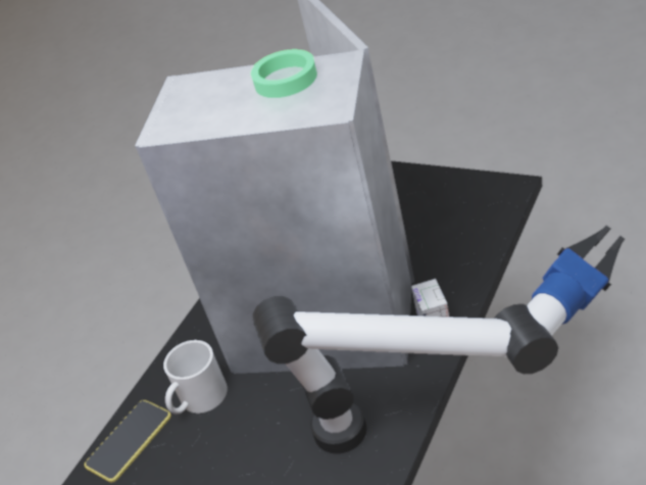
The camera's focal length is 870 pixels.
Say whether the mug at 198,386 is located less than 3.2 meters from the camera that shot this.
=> Yes.
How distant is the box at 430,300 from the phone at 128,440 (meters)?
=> approx 0.59 meters
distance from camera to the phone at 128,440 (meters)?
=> About 1.52 meters from the camera.
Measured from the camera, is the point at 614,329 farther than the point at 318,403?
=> Yes.
